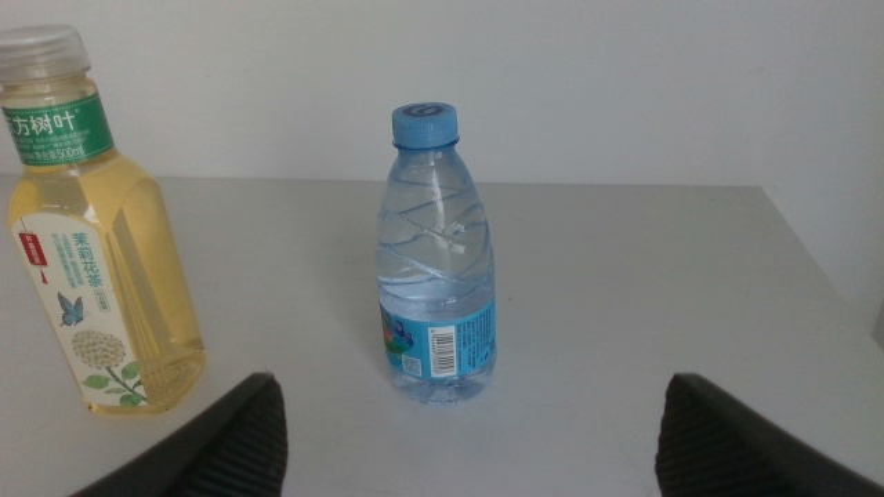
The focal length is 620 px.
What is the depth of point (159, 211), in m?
0.331
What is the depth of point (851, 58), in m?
0.546
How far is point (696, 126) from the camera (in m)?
0.592
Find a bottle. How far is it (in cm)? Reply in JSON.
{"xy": [434, 254], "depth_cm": 31.5}
